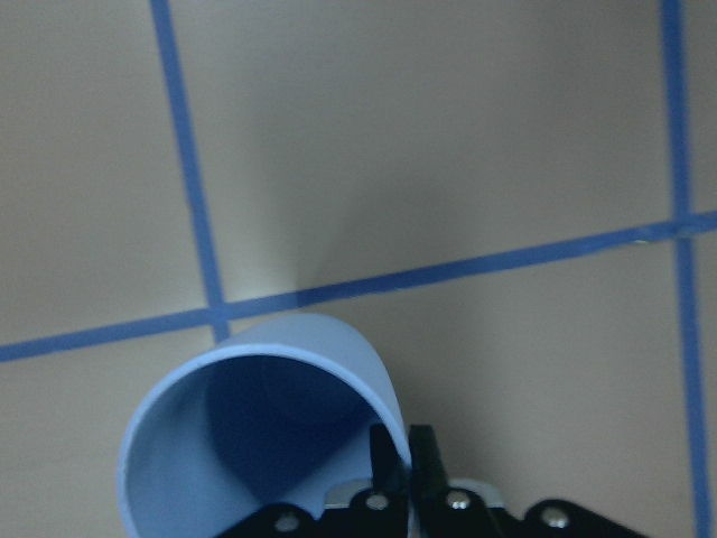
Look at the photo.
Is it the case that point (466, 225) lies farther from the camera than point (199, 461)? Return a boolean.
True
Please give distance of point (21, 50) from point (482, 426). Give it in mm. Tell me briefly.
Straight line: 317 mm.
What depth does the camera see point (42, 268) at? Give it in mm. Tell me briefly.
Point (42, 268) sits about 287 mm away.
